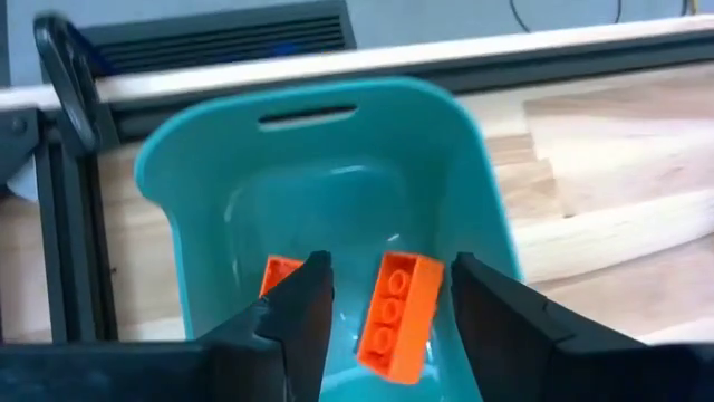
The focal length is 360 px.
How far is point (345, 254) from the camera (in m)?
0.22
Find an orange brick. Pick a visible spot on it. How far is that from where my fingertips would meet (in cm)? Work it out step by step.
Where the fingertips would meet: pixel (393, 267), depth ≈ 11.0 cm
Orange brick: pixel (397, 316), depth ≈ 18.7 cm
Ahead = object depth − fingertip depth = 18.7 − 11.0 = 7.7 cm
Right of the fingertips ≈ 0.9 cm
Down from the fingertips ≈ 3.9 cm
Total distance = √(ahead² + right² + down²) = √(7.7² + 0.9² + 3.9²) = 8.7 cm
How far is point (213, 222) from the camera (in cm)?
19.9
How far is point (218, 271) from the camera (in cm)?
19.7
